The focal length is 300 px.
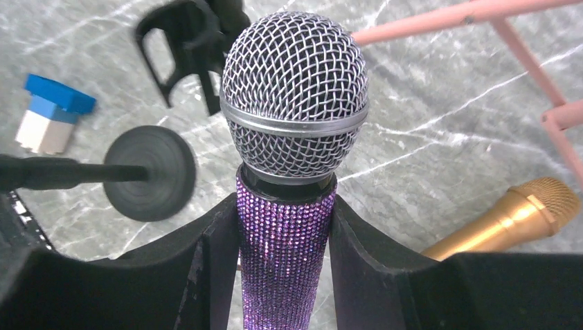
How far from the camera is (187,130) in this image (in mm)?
345

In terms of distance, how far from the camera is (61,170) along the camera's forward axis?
0.747 ft

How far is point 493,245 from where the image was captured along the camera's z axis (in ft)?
0.85

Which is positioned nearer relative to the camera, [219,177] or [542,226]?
[542,226]

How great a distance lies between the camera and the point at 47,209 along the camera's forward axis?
14.61 inches

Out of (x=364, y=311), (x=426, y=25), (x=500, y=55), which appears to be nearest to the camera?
(x=364, y=311)

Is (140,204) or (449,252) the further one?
(140,204)

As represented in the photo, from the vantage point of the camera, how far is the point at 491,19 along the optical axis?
170 mm

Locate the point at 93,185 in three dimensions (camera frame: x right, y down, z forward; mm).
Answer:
(-239, 25, 362)

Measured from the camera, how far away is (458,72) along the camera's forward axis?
0.30m

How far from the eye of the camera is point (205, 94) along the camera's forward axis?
0.541 ft

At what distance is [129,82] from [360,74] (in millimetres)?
354

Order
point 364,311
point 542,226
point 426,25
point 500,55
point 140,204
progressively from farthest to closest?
point 140,204, point 500,55, point 542,226, point 426,25, point 364,311

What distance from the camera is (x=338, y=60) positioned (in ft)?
0.28

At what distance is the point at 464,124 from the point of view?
0.30 meters

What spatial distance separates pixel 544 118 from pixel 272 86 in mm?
277

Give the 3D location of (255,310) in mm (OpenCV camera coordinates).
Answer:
(-18, 72, 149)

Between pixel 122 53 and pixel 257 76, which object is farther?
pixel 122 53

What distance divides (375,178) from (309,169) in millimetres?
228

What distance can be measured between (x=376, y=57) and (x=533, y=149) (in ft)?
0.59

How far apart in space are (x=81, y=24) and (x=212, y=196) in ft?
0.90

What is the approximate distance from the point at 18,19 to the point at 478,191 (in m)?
0.59

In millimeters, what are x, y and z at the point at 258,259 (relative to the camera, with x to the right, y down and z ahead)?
(-14, 39, 126)
